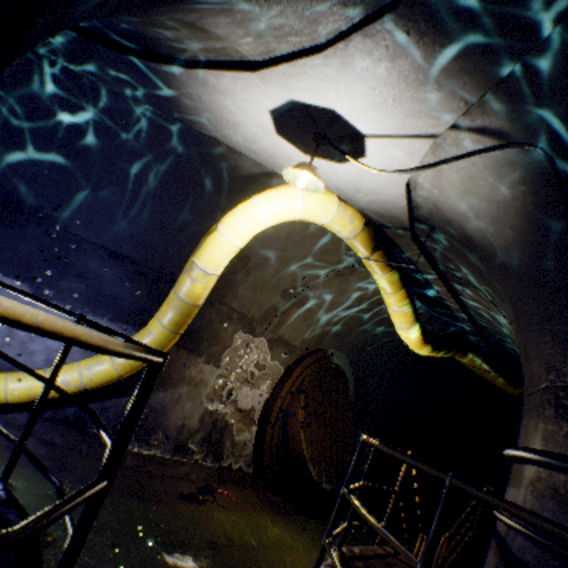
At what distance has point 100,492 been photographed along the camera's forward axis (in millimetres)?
1813

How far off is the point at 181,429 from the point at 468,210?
5.33m

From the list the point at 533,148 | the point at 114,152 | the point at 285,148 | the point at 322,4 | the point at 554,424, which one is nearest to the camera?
the point at 322,4

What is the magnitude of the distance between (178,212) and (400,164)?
3376 millimetres

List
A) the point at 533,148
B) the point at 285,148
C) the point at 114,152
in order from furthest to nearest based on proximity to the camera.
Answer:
the point at 114,152
the point at 285,148
the point at 533,148

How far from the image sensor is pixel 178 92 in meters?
5.35

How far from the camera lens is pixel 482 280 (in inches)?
248

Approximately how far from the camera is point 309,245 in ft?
25.8

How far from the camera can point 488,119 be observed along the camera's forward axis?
4055mm

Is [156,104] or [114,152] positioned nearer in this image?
[156,104]

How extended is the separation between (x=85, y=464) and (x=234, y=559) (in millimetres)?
2391

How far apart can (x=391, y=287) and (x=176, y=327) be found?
3133 mm

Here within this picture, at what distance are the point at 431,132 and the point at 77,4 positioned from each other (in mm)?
2881

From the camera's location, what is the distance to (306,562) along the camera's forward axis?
8121mm

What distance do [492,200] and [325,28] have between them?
2.13m

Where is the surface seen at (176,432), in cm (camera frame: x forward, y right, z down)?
(786, -169, 233)

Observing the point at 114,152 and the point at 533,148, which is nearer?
the point at 533,148

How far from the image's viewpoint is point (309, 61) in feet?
13.4

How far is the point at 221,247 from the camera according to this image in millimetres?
5938

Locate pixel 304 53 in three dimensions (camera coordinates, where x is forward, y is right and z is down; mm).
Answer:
(4093, 154, -1811)

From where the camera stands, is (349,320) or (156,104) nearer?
(156,104)

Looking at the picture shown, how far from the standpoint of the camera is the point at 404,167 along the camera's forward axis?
16.7ft

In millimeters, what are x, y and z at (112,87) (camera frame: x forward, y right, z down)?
(5834, -1979, -2262)
